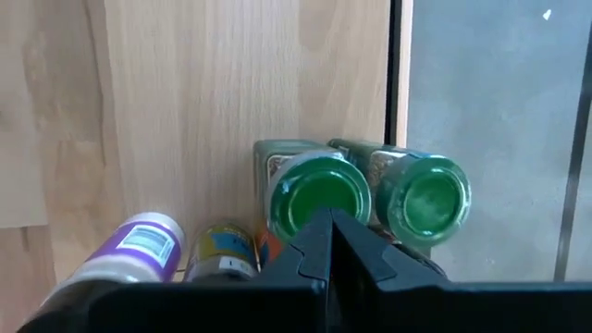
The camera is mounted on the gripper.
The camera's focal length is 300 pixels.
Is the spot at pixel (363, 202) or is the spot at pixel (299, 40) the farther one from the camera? The spot at pixel (299, 40).
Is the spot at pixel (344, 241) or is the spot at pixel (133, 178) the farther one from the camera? The spot at pixel (133, 178).
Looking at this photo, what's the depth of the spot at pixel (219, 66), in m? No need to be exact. About 0.20 m.
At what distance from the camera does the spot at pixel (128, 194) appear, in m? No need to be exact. About 0.20 m.
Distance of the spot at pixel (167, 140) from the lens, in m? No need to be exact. About 0.20 m.
